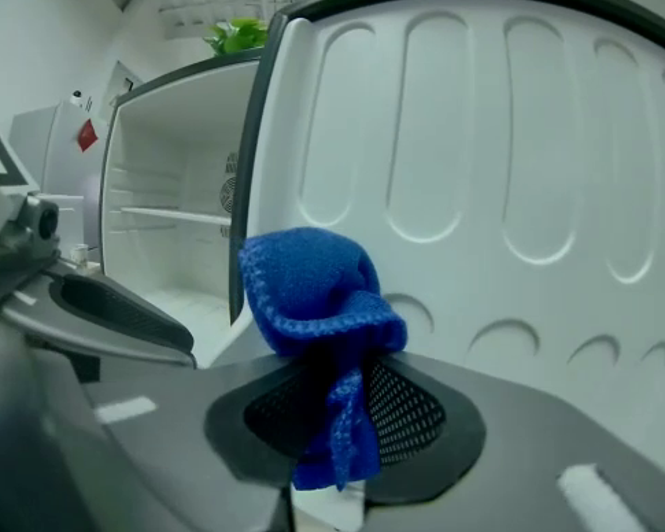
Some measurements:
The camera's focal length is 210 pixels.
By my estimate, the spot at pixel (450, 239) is 94 mm from the camera.
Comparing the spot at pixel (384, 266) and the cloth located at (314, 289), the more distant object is the spot at pixel (384, 266).
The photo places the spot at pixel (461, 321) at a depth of 98 mm.
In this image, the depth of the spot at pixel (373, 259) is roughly 116 mm.
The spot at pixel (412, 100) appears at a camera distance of 89 mm.
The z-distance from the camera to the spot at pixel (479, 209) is 85 mm.
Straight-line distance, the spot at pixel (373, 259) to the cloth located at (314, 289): 52 mm.
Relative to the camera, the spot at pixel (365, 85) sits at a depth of 99 mm.
